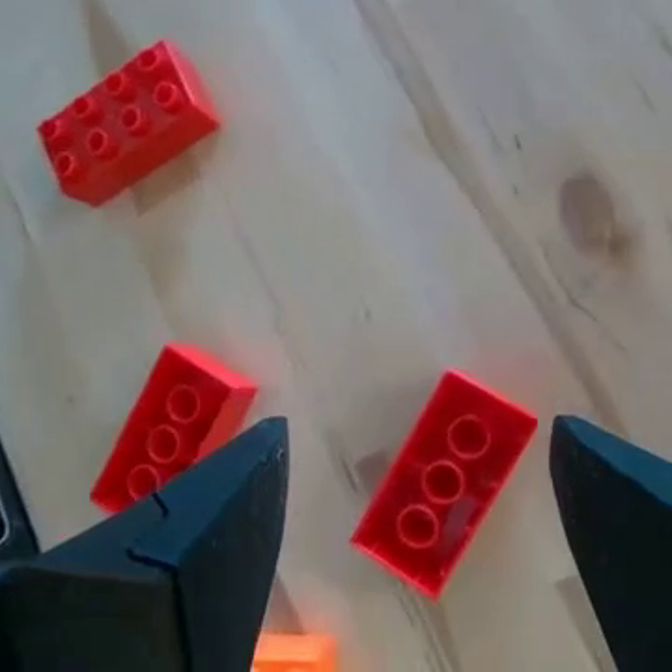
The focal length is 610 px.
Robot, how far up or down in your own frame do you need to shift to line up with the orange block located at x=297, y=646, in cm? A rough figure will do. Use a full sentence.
The up/down offset of the orange block located at x=297, y=646 from the tool axis, in the gripper frame, is 12 centimetres down.
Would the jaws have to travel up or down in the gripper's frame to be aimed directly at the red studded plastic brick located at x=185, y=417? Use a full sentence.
In the gripper's own frame, pointing straight at the red studded plastic brick located at x=185, y=417 requires the gripper to move down.
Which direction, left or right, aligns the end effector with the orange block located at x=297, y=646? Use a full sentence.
The orange block located at x=297, y=646 lies to the gripper's left.
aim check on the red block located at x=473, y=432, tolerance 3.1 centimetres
no
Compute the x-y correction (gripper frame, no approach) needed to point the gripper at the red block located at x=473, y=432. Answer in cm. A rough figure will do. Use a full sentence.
The alignment correction needed for the red block located at x=473, y=432 in the tool frame is 2 centimetres right and 4 centimetres down.
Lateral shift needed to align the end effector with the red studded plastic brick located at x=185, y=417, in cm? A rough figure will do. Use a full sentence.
I need to move sideways to line up with the red studded plastic brick located at x=185, y=417, and the move is 8 centimetres left.
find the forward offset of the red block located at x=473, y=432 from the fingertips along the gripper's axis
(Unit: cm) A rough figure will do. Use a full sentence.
The along-axis distance from the fingertips to the red block located at x=473, y=432 works out to 7 centimetres.
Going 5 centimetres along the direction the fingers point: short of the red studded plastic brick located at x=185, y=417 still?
yes
